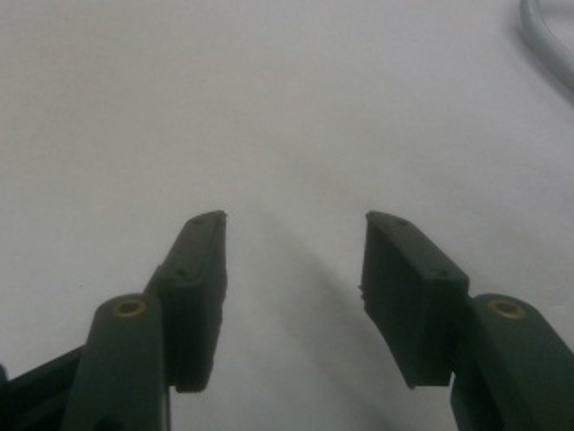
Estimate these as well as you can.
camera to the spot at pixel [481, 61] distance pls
~18.1 cm
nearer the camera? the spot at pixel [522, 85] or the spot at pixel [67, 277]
the spot at pixel [67, 277]
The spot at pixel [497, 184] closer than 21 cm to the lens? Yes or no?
yes
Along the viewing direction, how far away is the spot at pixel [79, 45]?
~19.9 cm
